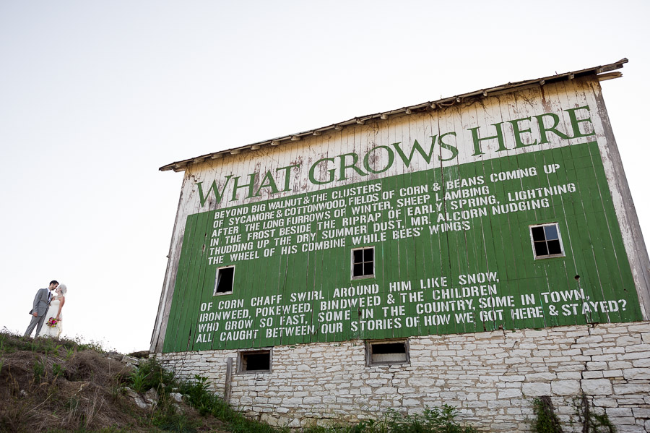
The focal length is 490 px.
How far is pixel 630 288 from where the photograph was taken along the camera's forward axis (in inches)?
350

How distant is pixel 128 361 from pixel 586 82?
12.5 metres

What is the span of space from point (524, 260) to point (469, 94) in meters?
4.28

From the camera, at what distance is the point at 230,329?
12.0 metres

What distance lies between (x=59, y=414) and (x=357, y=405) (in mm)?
5467

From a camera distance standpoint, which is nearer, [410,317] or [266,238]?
[410,317]

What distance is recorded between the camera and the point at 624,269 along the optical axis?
9055 mm

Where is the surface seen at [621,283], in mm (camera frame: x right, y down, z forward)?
(5428, 1230, 8969)

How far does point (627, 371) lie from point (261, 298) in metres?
7.70

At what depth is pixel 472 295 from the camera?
32.8 feet

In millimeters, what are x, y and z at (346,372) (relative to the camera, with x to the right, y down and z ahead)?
(455, 3329, 10453)

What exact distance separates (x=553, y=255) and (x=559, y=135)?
2.86 meters

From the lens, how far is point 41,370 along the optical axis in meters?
9.20

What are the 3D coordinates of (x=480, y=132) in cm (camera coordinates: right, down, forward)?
(367, -198, 1156)

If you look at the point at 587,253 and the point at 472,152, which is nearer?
the point at 587,253

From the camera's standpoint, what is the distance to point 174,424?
31.2ft

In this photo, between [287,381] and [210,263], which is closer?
[287,381]

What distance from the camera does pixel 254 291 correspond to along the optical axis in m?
12.2

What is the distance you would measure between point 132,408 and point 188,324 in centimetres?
316

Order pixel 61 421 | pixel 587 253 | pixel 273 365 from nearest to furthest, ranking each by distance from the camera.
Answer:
pixel 61 421 → pixel 587 253 → pixel 273 365

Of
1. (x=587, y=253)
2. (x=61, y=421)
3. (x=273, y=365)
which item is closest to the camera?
(x=61, y=421)

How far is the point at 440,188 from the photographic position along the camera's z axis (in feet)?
37.1

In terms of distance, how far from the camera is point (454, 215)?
1091 centimetres
